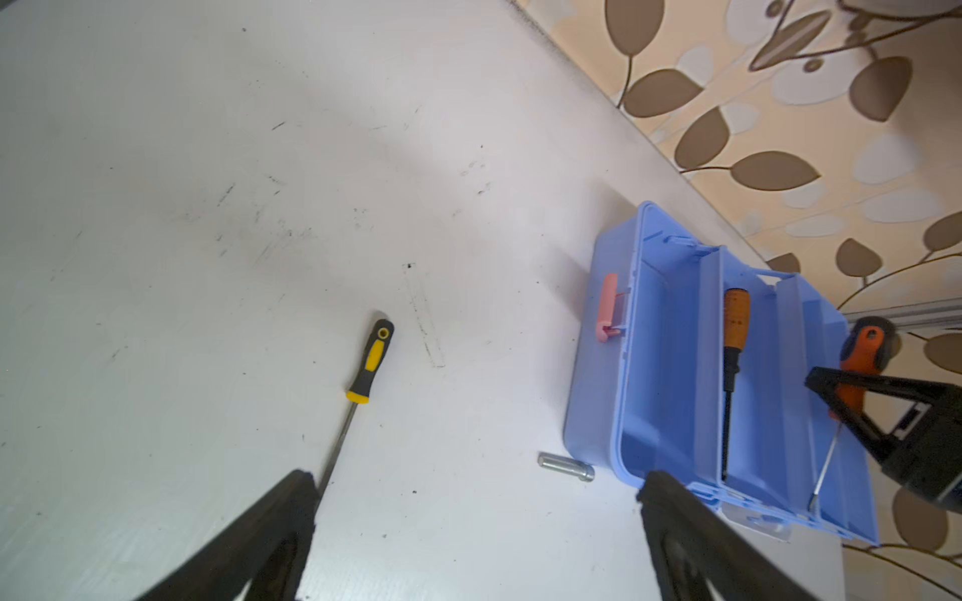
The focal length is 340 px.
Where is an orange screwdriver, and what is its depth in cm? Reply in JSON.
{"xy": [867, 349], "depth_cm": 28.4}
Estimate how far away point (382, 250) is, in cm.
28.6
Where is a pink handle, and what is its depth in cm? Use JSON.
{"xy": [609, 286], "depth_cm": 31.1}
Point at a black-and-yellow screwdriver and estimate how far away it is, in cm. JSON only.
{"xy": [379, 341], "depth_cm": 25.5}
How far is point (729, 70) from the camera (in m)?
0.450
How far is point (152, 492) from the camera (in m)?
0.193
